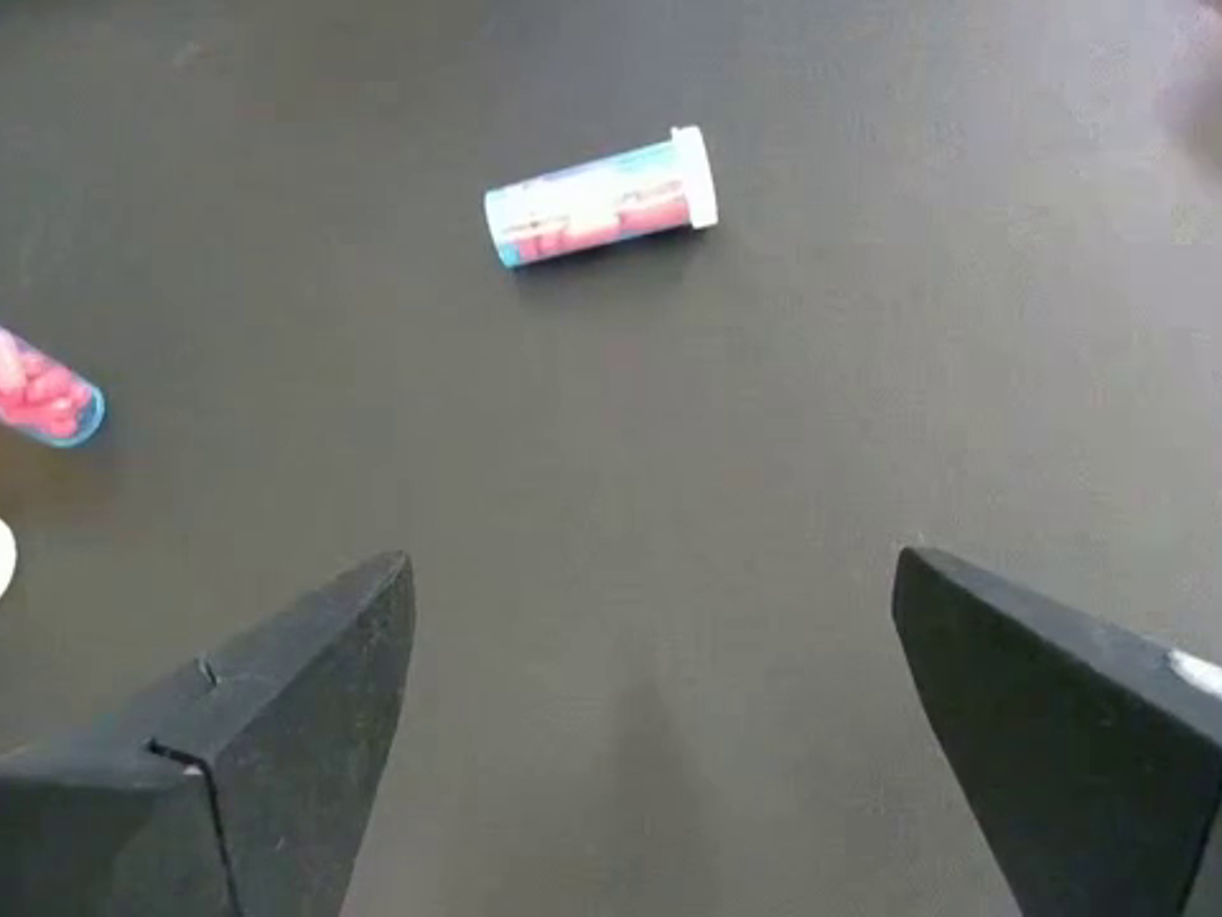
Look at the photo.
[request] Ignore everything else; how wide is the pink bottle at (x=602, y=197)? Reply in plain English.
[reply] The pink bottle at (x=602, y=197) is roughly 2.3 cm across.
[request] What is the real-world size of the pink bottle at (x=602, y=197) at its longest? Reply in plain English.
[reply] Judging from the image, the pink bottle at (x=602, y=197) is about 6.3 cm long.
